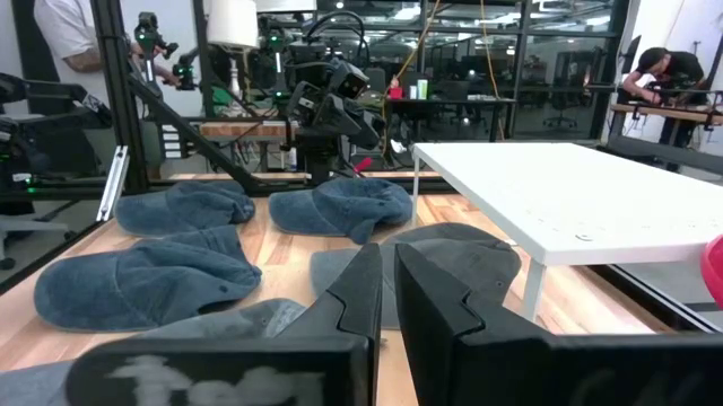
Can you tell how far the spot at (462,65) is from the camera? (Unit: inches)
187.3 inches
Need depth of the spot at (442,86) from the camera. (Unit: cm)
489.0 centimetres
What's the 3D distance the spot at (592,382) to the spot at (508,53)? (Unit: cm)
528.3 centimetres
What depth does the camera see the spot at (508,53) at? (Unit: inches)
181.1 inches
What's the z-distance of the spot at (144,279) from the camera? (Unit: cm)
39.2 centimetres
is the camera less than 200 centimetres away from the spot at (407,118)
no
